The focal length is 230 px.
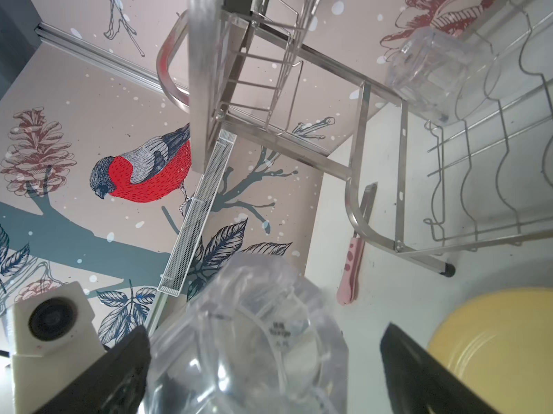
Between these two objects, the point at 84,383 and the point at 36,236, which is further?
the point at 36,236

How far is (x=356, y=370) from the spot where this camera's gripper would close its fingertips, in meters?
0.383

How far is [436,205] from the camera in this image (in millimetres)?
350

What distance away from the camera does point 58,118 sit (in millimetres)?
629

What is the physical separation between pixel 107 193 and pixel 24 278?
0.258 m

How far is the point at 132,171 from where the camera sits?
66.5 centimetres

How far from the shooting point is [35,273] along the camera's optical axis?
54.7 centimetres

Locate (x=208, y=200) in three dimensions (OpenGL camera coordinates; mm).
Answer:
(-199, 17, -668)

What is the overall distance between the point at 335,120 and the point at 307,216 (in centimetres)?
30.2

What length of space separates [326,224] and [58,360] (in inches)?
23.42

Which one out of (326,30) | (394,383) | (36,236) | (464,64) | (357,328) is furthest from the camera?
(36,236)

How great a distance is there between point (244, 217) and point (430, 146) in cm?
51.2

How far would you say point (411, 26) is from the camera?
1.479 ft

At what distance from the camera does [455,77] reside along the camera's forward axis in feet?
0.896

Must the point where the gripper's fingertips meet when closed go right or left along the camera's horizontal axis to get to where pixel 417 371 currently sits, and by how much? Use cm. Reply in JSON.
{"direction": "right", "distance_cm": 4.9}

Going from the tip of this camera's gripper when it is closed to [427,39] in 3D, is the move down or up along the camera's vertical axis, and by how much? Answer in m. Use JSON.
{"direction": "up", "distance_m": 0.223}

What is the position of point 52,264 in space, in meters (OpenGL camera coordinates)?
(-0.564, -0.136, -0.561)

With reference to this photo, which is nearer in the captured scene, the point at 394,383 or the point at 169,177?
the point at 394,383

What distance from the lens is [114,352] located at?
0.075m

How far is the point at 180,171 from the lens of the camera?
0.707m

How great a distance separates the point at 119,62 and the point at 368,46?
0.708 metres

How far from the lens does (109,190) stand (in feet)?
2.087

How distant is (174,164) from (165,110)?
0.567 feet

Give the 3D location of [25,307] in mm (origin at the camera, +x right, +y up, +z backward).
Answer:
(-142, -53, -126)

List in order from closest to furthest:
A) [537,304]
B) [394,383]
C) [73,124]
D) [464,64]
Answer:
[394,383]
[537,304]
[464,64]
[73,124]

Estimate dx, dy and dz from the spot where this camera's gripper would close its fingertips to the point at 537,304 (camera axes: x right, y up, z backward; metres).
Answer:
(0.201, -0.020, -0.090)

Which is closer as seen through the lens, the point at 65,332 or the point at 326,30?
the point at 65,332
